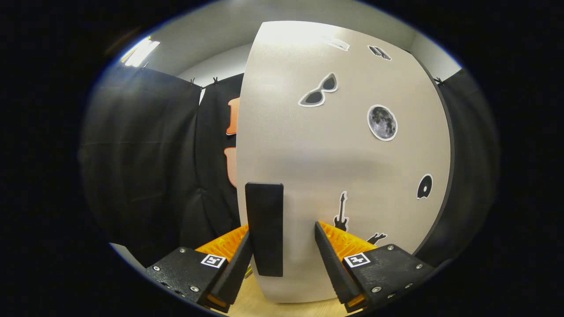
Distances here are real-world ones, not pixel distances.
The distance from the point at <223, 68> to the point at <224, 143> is 77.6 cm.
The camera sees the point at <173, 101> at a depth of 68.9 cm.
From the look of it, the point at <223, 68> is 86.1 cm from the camera.
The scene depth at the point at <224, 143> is 82.7 cm.
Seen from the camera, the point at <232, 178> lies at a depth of 81.0 cm.
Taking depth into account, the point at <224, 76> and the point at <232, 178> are 90.4 cm apart.
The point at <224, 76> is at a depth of 85.5 cm.
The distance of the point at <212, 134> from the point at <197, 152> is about 19.7 cm.
